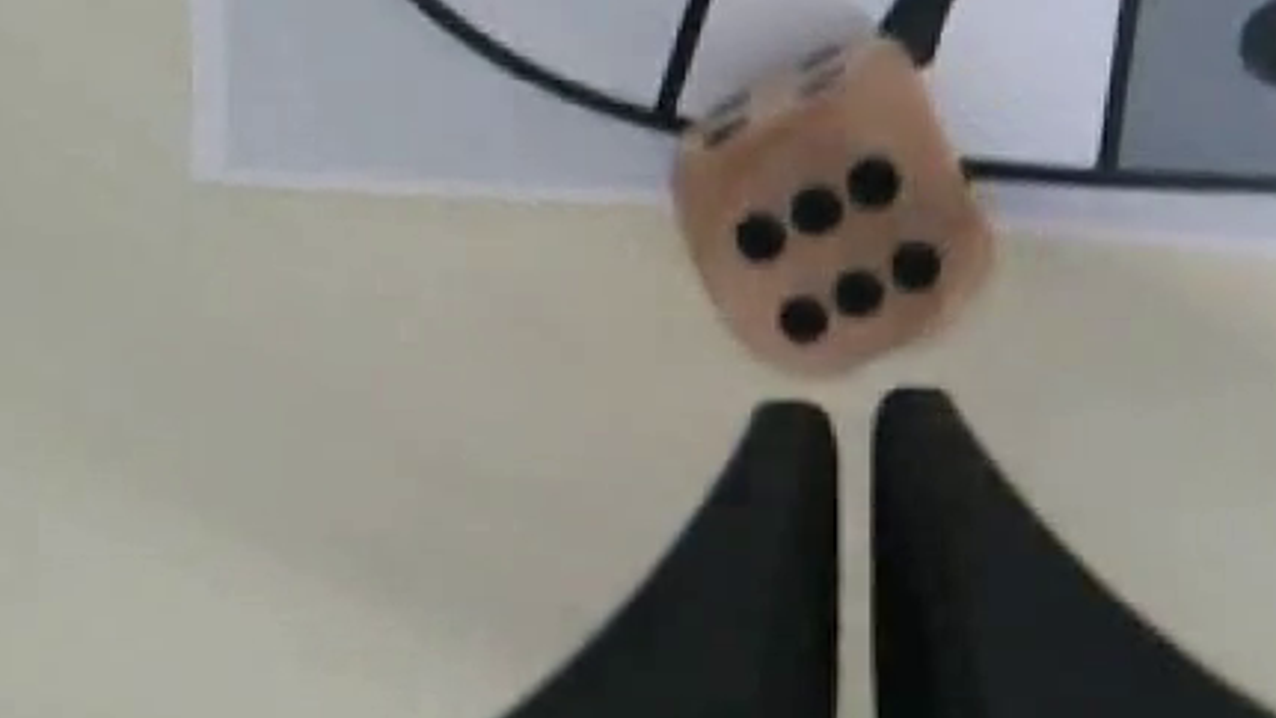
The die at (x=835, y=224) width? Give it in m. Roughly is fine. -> About 0.03 m across.
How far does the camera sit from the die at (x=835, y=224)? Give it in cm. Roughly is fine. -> It's 15 cm away.
